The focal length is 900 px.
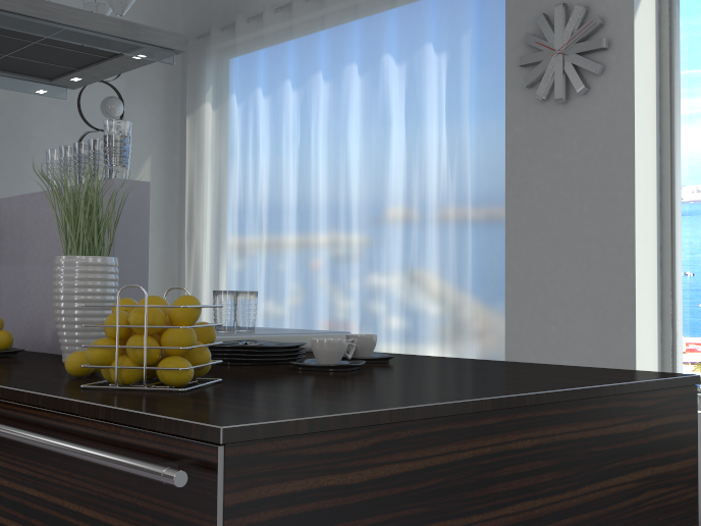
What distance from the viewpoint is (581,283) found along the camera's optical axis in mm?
4536

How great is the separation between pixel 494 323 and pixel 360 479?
12.5 ft

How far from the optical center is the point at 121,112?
20.4ft

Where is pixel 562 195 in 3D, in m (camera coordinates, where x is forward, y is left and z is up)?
(4.63, -1.08, 0.35)

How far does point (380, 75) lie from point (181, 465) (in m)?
4.81

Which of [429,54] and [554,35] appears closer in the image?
[554,35]

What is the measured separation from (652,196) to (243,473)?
12.4 feet

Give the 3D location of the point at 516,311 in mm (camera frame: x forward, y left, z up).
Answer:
(4805, -875, -256)

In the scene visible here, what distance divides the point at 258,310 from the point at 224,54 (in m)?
1.99

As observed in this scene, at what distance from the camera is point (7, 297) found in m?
2.63

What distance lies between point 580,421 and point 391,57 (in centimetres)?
430

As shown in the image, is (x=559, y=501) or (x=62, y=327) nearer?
(x=559, y=501)

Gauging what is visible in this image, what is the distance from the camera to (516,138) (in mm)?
4844

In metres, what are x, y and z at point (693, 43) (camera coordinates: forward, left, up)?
(4.45, -1.68, 1.07)

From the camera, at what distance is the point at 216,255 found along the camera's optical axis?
22.4 ft

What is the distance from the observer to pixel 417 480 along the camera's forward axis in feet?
4.37

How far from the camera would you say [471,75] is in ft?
17.1

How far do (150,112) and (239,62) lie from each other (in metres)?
0.99

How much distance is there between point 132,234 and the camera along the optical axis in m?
2.24

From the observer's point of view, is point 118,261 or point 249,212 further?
point 249,212

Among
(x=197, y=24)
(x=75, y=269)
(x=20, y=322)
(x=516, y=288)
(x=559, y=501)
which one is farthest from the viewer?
(x=197, y=24)

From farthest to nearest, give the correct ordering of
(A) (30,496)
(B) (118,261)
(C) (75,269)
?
(B) (118,261)
(C) (75,269)
(A) (30,496)

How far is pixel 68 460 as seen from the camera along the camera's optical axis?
135 centimetres
